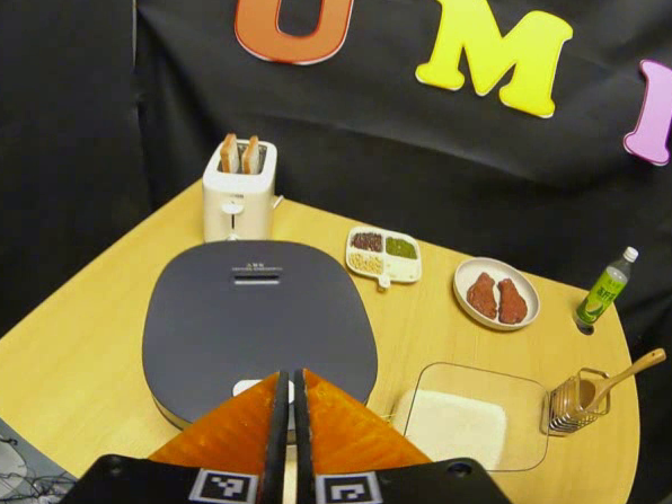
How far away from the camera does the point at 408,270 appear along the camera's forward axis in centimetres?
64.3

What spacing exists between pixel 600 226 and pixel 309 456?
3.119ft

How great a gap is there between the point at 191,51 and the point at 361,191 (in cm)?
59.1

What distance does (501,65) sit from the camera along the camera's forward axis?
0.624 meters

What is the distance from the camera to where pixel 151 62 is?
72.3 centimetres

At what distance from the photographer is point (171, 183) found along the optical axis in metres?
0.972

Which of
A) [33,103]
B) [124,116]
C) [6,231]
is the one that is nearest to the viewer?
[33,103]

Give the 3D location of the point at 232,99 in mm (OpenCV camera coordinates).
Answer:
(-249, -421, 781)

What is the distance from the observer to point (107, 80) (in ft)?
2.202

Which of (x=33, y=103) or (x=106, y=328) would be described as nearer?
(x=106, y=328)

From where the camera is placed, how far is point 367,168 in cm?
83.7

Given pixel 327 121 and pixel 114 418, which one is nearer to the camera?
pixel 114 418

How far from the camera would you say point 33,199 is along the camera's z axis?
652 mm

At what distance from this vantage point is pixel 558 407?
0.401 meters

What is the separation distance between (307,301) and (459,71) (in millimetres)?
660

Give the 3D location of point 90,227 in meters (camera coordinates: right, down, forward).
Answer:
(-0.704, -0.067, 0.863)

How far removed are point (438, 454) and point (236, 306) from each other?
12.87 inches

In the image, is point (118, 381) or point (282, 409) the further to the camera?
point (118, 381)

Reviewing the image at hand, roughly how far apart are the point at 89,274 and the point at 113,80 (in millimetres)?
585

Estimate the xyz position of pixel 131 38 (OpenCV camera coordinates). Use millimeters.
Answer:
(-513, -607, 649)

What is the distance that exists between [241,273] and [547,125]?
0.762 metres

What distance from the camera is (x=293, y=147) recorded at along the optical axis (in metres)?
0.831

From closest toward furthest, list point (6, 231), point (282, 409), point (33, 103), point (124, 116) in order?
point (282, 409) → point (33, 103) → point (6, 231) → point (124, 116)
